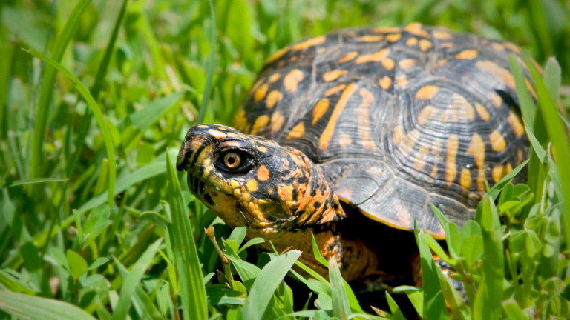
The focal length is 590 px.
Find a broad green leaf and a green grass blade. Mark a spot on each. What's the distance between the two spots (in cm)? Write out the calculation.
Broad green leaf: pixel (96, 223), depth: about 19.3 cm
Green grass blade: pixel (97, 115), depth: about 20.6 cm
Gap in the image plane: about 3.7 cm
Depth gap = 20.6 - 19.3 = 1.3 cm
Total distance = sqrt(gap in the image plane^2 + depth gap^2) = sqrt(3.7^2 + 1.3^2) = 3.9 cm
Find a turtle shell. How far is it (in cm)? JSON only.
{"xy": [396, 118], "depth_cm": 24.1}
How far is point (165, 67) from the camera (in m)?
0.33
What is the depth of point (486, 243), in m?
0.17
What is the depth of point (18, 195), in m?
0.24
